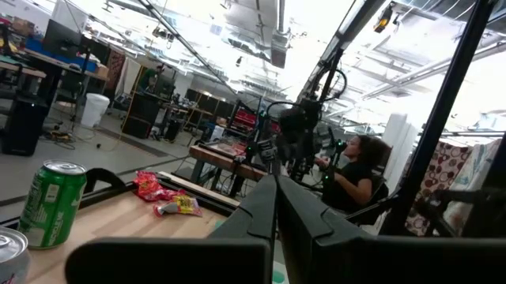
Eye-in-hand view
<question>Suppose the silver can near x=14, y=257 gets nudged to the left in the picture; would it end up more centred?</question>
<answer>No</answer>
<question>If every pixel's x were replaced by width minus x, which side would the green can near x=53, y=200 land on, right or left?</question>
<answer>Right</answer>
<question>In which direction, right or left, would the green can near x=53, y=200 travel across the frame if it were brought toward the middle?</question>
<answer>Right</answer>
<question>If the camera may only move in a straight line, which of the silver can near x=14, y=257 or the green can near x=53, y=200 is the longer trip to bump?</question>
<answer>The green can</answer>
